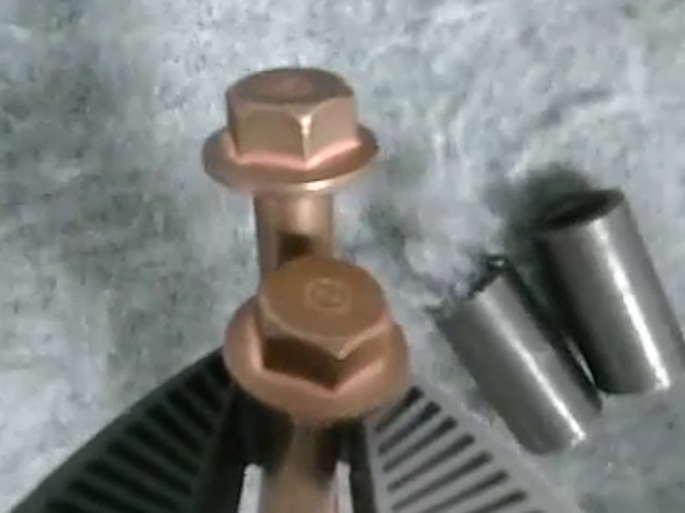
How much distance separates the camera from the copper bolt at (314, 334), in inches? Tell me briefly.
That's 3.9 inches.
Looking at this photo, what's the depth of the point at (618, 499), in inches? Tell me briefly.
It's about 6.8 inches away.
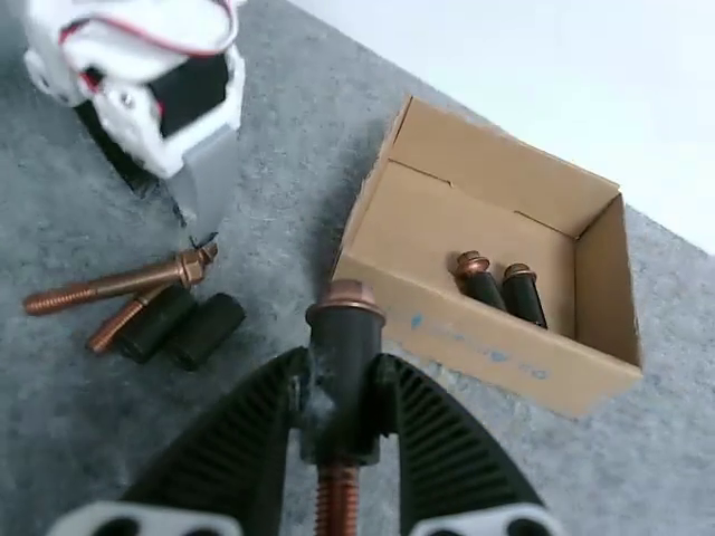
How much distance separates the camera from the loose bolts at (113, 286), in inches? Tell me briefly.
That's 8.8 inches.
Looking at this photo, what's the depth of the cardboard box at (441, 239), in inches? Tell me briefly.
It's about 12.7 inches away.
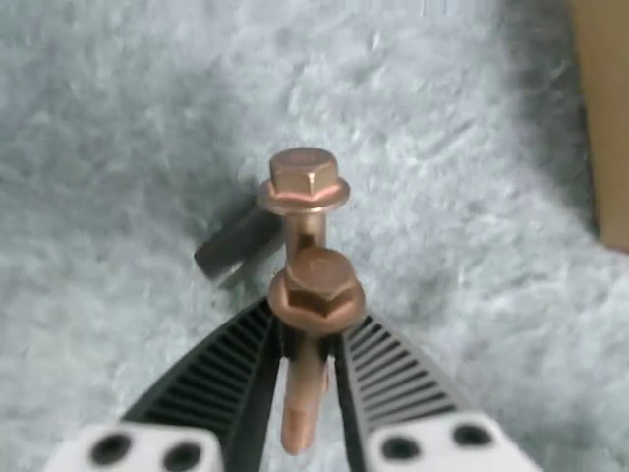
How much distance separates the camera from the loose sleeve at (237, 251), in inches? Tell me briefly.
That's 5.8 inches.
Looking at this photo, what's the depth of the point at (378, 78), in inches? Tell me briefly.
It's about 6.2 inches away.
